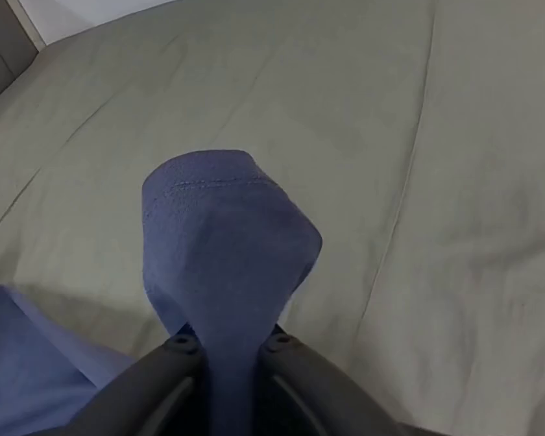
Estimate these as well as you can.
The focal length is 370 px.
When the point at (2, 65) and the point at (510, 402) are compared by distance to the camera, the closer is the point at (510, 402).
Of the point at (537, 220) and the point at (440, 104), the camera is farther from the point at (440, 104).
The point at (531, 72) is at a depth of 35.9cm.
